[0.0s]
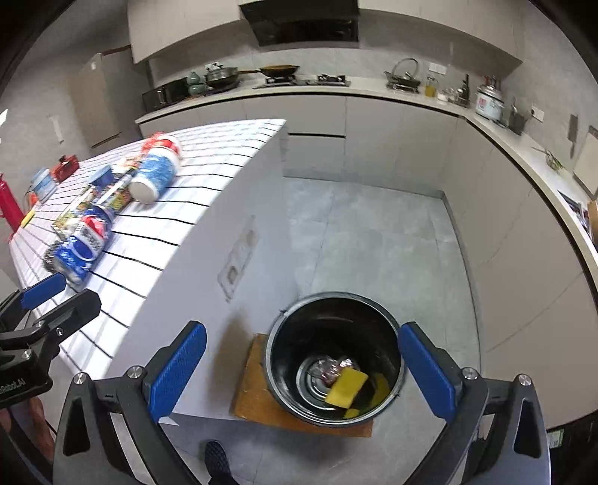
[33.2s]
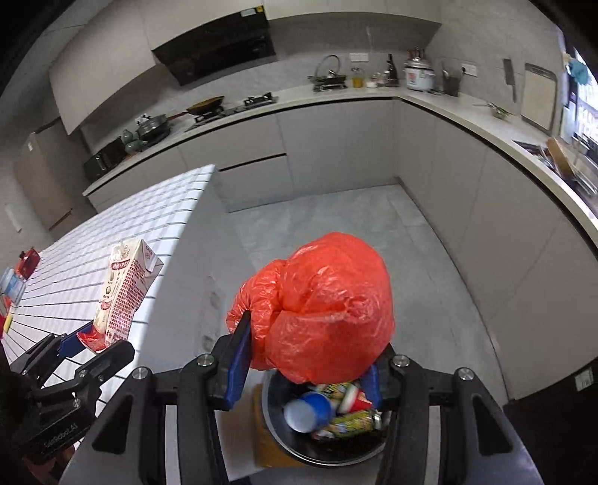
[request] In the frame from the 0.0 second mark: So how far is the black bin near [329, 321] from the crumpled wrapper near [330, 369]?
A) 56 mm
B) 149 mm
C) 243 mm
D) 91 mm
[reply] B) 149 mm
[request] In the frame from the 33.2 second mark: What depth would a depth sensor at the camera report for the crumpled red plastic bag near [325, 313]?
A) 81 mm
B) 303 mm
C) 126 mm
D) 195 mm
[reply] A) 81 mm
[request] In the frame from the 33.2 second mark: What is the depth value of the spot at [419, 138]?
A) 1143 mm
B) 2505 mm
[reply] A) 1143 mm
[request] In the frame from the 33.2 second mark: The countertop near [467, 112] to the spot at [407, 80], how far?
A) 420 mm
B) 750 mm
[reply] B) 750 mm
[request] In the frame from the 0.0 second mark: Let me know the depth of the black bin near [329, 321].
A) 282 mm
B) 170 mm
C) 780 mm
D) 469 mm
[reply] D) 469 mm
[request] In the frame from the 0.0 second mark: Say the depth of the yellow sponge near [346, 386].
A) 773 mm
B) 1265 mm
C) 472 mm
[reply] C) 472 mm
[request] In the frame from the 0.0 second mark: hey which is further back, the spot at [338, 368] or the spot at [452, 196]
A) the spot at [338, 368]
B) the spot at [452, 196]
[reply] B) the spot at [452, 196]
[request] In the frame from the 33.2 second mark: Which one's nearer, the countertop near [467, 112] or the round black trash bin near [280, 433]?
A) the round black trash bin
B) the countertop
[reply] A) the round black trash bin
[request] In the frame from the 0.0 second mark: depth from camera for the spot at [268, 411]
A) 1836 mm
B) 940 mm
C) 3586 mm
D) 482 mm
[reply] D) 482 mm
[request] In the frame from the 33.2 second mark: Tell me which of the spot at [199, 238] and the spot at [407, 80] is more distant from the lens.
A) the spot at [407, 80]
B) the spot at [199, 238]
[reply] A) the spot at [407, 80]
